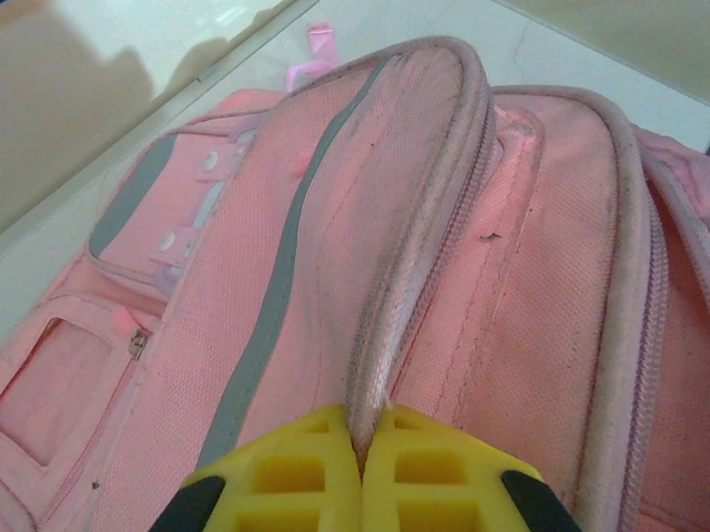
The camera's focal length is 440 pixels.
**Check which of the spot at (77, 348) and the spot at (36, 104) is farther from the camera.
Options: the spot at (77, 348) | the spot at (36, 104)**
the spot at (36, 104)

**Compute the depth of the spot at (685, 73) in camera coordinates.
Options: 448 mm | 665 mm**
448 mm

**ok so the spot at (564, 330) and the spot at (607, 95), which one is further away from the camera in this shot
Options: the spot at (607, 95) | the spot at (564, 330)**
the spot at (607, 95)

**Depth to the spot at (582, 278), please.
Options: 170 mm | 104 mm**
104 mm

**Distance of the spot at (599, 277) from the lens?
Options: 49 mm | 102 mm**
102 mm

